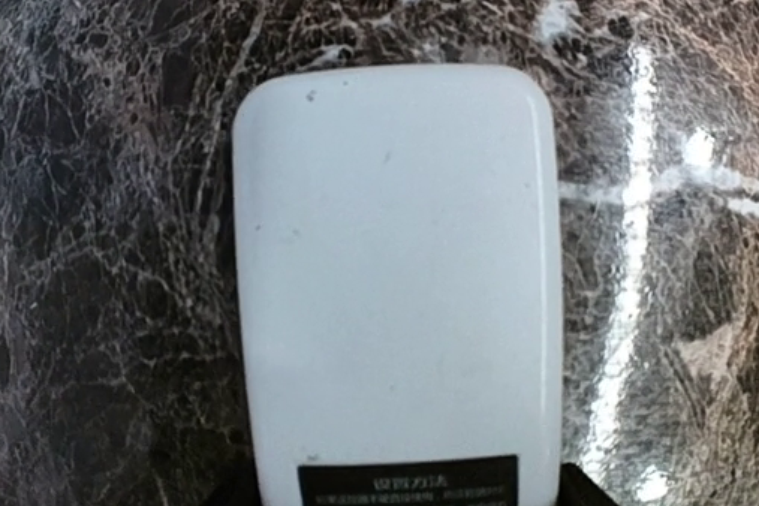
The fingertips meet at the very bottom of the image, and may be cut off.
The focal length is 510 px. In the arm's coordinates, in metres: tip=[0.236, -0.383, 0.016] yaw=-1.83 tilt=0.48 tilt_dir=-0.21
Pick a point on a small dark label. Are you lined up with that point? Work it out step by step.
Small dark label: pixel (437, 502)
Spot straight below the gripper: (405, 495)
Error right in the image ≈ 0.006 m
Error up in the image ≈ 0.006 m
Image right, in the arm's axes = (cos(yaw), sin(yaw)) = (cos(-1.83), sin(-1.83)) = (-0.256, -0.967)
Image up, in the arm's axes = (-sin(yaw), cos(yaw)) = (0.967, -0.256)
Move = error right × image right + error up × image up = 0.006 × (-0.256, -0.967) + 0.006 × (0.967, -0.256) = (0.004, -0.007) m
Goal = tip + move = (0.236, -0.383) + (0.004, -0.007) = (0.240, -0.390) m
Length of the move = √(0.004² + (-0.007)²) = 0.008 m
Lined up (within 0.02 m)? 0.008 < 0.02, so yes
